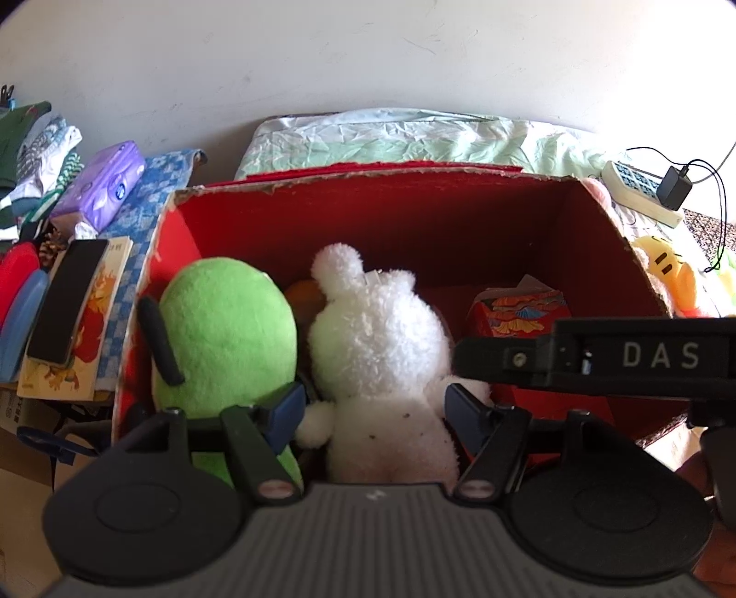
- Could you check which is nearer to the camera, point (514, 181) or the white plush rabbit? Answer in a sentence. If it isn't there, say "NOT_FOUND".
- Depth-wise, of point (514, 181) and the white plush rabbit, the nearer is the white plush rabbit.
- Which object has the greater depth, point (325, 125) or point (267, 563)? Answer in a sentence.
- When point (325, 125) and point (267, 563) are compared by camera distance, the farther is point (325, 125).
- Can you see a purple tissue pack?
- yes
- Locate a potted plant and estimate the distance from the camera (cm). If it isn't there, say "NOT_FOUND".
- NOT_FOUND
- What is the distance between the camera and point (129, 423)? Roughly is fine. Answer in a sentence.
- Point (129, 423) lies at roughly 11 cm from the camera.
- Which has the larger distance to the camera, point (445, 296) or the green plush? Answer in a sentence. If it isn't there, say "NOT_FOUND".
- Checking point (445, 296) against the green plush, the farther from the camera turns out to be point (445, 296).
